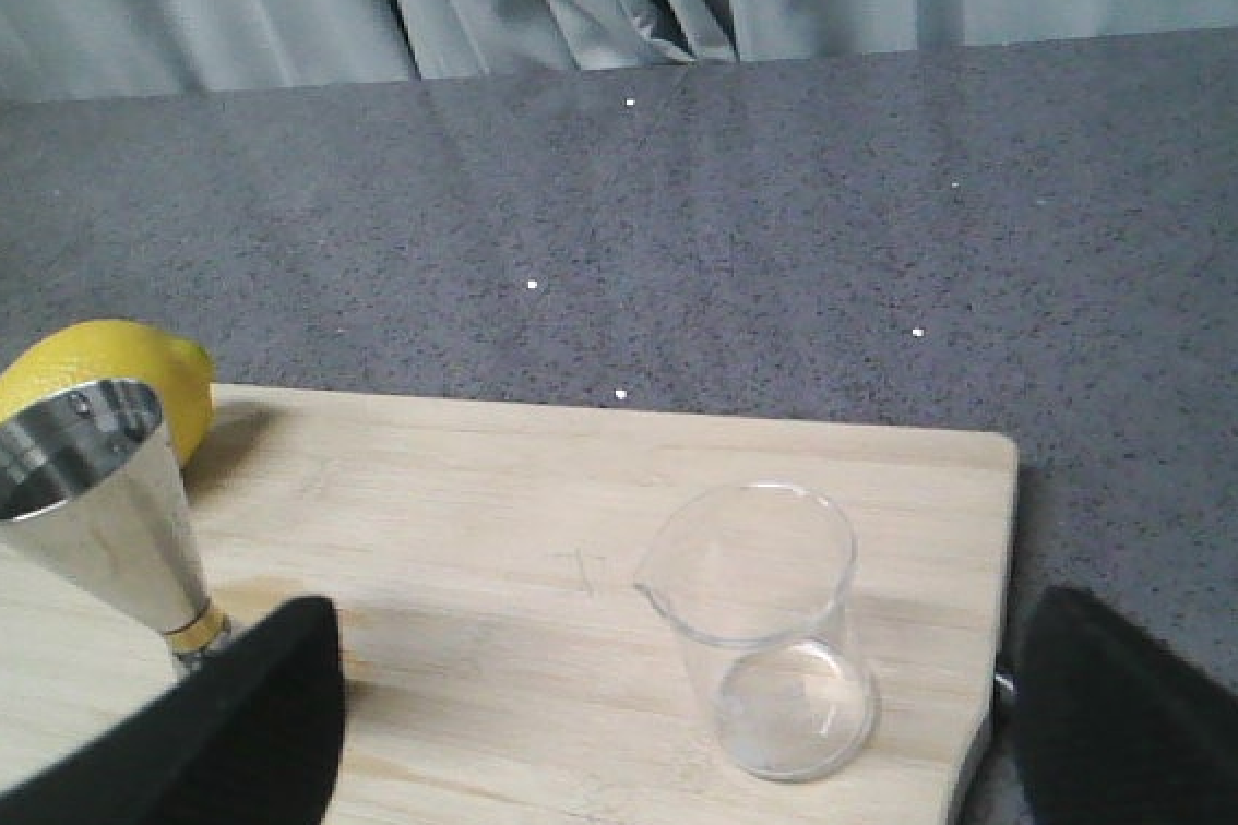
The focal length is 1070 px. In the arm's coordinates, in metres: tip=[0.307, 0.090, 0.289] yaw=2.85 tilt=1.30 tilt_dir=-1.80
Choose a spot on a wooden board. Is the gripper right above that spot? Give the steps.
Wooden board: at (536, 775)
Where the gripper would land: below the image
Error right in the image ≈ -0.083 m
Error up in the image ≈ 0.095 m
Image right, in the arm's axes = (cos(yaw), sin(yaw)) = (cos(2.85), sin(2.85)) = (-0.958, 0.287)
Image up, in the arm's axes = (-sin(yaw), cos(yaw)) = (-0.287, -0.958)
Move = error right × image right + error up × image up = -0.083 × (-0.958, 0.287) + 0.095 × (-0.287, -0.958) = (0.052, -0.115) m
New position = tip + move = (0.307, 0.090) + (0.052, -0.115) = (0.359, -0.025) m
Distance to move = √(0.052² + (-0.115)²) = 0.126 m
Lined up (within 0.02 m)? 0.126 ≥ 0.02, so no
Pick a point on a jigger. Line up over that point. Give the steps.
Jigger: at (88, 503)
Where the gripper would land: below the image
Error right in the image ≈ -0.148 m
Error up in the image ≈ 0.105 m
Image right, in the arm's axes = (cos(yaw), sin(yaw)) = (cos(2.85), sin(2.85)) = (-0.958, 0.287)
Image up, in the arm's axes = (-sin(yaw), cos(yaw)) = (-0.287, -0.958)
Move = error right × image right + error up × image up = -0.148 × (-0.958, 0.287) + 0.105 × (-0.287, -0.958) = (0.112, -0.143) m
New position = tip + move = (0.307, 0.090) + (0.112, -0.143) = (0.419, -0.053) m
Distance to move = √(0.112² + (-0.143)²) = 0.182 m
Already lined up (within 0.02 m)? 0.182 ≥ 0.02, so no
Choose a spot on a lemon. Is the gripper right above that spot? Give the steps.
Lemon: at (88, 350)
Where the gripper would land: below the image
Error right in the image ≈ -0.236 m
Error up in the image ≈ 0.243 m
Image right, in the arm's axes = (cos(yaw), sin(yaw)) = (cos(2.85), sin(2.85)) = (-0.958, 0.287)
Image up, in the arm's axes = (-sin(yaw), cos(yaw)) = (-0.287, -0.958)
Move = error right × image right + error up × image up = -0.236 × (-0.958, 0.287) + 0.243 × (-0.287, -0.958) = (0.156, -0.301) m
New position = tip + move = (0.307, 0.090) + (0.156, -0.301) = (0.463, -0.211) m
Distance to move = √(0.156² + (-0.301)²) = 0.339 m
Lined up (within 0.02 m)? 0.339 ≥ 0.02, so no
